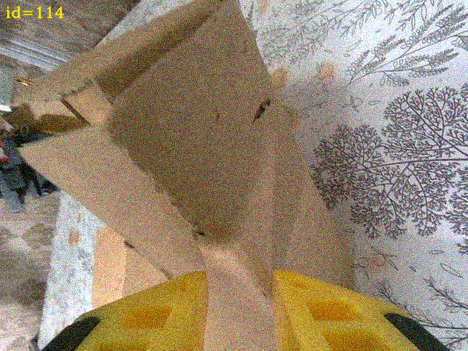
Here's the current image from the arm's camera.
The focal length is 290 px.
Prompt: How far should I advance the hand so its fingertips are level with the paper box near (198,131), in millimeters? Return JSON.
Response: {"answer_mm": 5}

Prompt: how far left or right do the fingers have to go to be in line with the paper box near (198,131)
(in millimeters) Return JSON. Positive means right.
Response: {"right_mm": -11}

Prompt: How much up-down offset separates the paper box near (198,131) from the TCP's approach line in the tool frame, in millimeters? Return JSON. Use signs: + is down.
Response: {"down_mm": -50}

